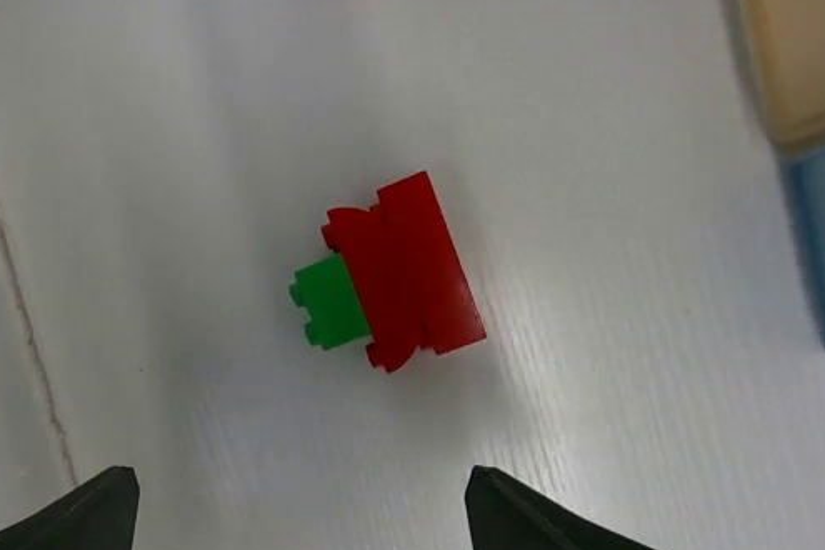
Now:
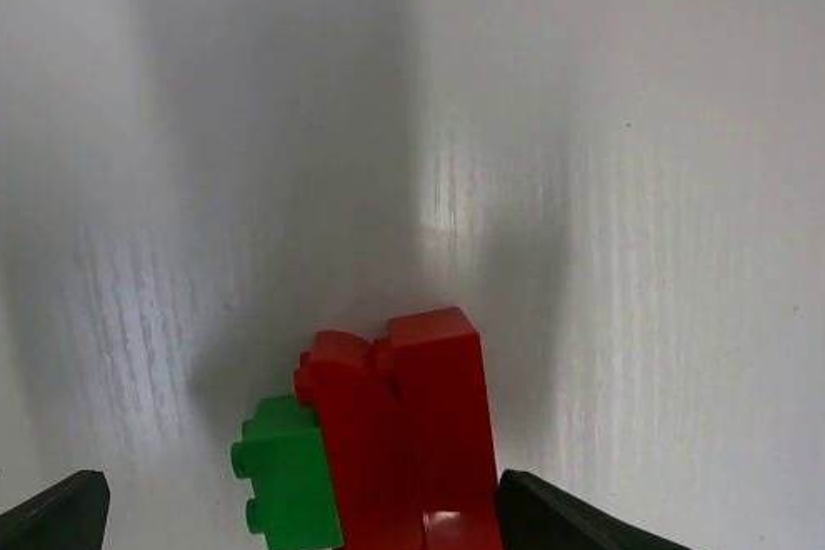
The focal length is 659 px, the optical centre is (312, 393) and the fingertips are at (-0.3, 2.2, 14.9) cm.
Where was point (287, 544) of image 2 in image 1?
[334, 340]
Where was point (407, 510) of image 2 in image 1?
[409, 306]
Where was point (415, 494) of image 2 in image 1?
[412, 291]
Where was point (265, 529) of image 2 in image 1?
[319, 339]
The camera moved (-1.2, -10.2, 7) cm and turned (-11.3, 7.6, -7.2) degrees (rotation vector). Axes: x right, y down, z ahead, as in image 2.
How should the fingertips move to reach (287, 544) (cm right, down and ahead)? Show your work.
Match in image 1: (334, 340)
Lens distortion: small
With the camera's turn undone = (334, 340) rotated by (11.3, -7.6, 7.2) degrees = (261, 203)
Disparity in y = 203 − 544 = -341 px
Pixels from centre = 203 − 393 = -190 px
Depth = (focal length × move down − pixels from centre × move ahead) / disparity = (659 × (-10.2) − (-190) × 7) / (-341) = (-6721.8 − (-1330)) / (-341) = -5391.8 / (-341) = 15.8 cm
Right of the camera = (x − centre x) × depth / focal length = (287 − 312) × 15.8 / 659 = -0.6 cm
Down from the camera = (y − centre y) × depth / focal length = (544 − 393) × 15.8 / 659 = 3.6 cm
Offset = (right, down, depth) − fingertips = (-0.6, 3.6, 15.8) − (-0.3, 2.2, 14.9) = (-0.3, 1.4, 0.9) cm
Between the fingers? maybe
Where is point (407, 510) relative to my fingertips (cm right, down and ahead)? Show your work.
Match in image 1: (409, 306)
Lens distortion: small
With the camera's turn undone = (409, 306) rotated by (11.3, -7.6, 7.2) degrees = (342, 178)
Disparity in y = 178 − 510 = -332 px
Pixels from centre = 178 − 393 = -215 px
Depth = (focal length × move down − pixels from centre × move ahead) / disparity = (659 × (-10.2) − (-215) × 7) / (-332) = (-6721.8 − (-1505)) / (-332) = -5216.8 / (-332) = 15.7 cm
Right of the camera = (x − centre x) × depth / focal length = (407 − 312) × 15.7 / 659 = 2.3 cm
Down from the camera = (y − centre y) × depth / focal length = (510 − 393) × 15.7 / 659 = 2.8 cm
Offset = (right, down, depth) − fingertips = (2.3, 2.8, 15.7) − (-0.3, 2.2, 14.9) = (2.6, 0.6, 0.8) cm
Between the fingers? maybe
